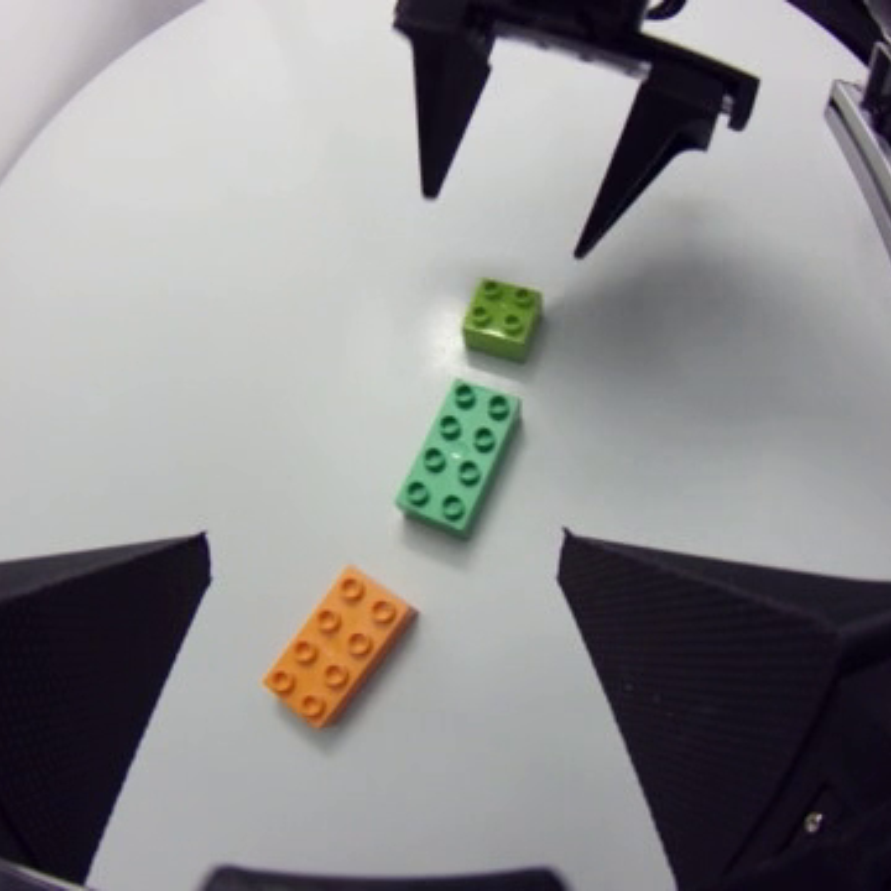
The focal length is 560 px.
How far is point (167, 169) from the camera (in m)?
0.430
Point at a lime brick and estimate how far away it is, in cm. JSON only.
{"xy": [503, 318], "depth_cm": 25.7}
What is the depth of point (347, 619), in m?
0.211
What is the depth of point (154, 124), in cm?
48.3
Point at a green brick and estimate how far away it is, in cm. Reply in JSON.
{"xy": [461, 451], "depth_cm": 23.4}
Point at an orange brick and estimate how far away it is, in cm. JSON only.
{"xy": [335, 642], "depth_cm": 20.8}
